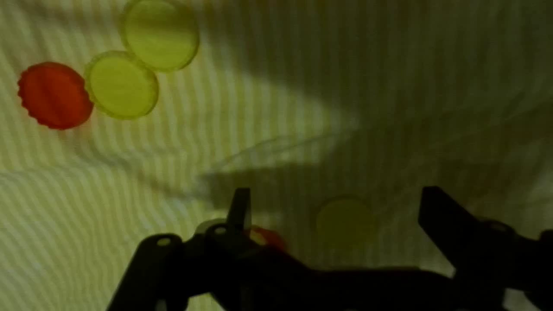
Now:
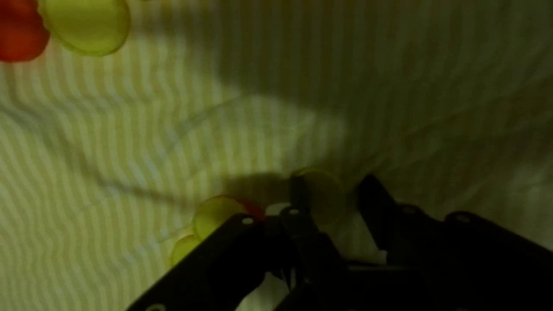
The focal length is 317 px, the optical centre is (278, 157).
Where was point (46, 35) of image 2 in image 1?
[91, 106]
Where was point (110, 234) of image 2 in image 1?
hidden
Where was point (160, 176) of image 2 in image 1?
[189, 214]
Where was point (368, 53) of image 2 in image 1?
[363, 101]
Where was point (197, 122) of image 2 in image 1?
[218, 167]
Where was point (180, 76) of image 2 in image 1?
[202, 130]
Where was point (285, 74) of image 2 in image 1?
[292, 123]
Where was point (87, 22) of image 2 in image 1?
[124, 93]
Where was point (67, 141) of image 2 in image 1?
[109, 189]
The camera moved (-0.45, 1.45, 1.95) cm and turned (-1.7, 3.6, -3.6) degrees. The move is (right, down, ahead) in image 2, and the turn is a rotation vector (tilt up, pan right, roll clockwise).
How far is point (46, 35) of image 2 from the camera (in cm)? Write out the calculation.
Same point in image 1: (91, 106)
Lens distortion: small
Without the rotation = (91, 106) rotated by (1.7, -3.6, 3.6) degrees = (66, 81)
Disparity in y = 81 - 35 = 46 px
Pixels from centre = 81 - 157 = -76 px
Depth = (focal length * move down - pixels from centre * move ahead) / disparity = (317 * 1.45 - (-76) * 1.95) / 46 = (459.65 - (-148.2)) / 46 = 607.85 / 46 = 13.2 cm
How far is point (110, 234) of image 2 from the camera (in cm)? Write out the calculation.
Same point in image 1: hidden, so can't triangulate
Depth by eye ~ 17.8 cm
